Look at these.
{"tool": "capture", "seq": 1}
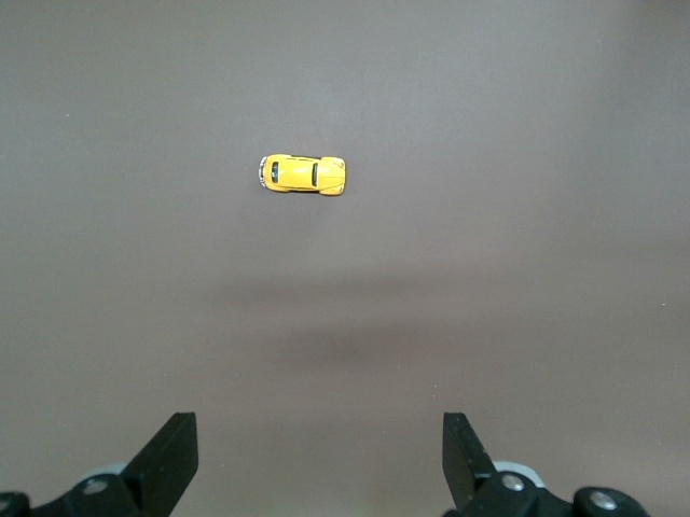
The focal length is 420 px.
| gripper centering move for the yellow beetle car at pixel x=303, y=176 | left: 46 millimeters, then up: 139 millimeters |
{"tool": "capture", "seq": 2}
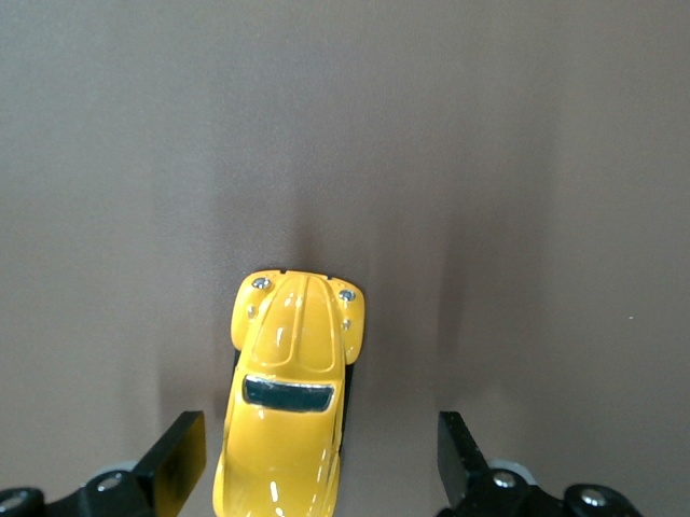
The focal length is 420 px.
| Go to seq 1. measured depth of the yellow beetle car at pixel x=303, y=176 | 521 millimeters |
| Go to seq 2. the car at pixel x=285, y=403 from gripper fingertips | 33 millimeters |
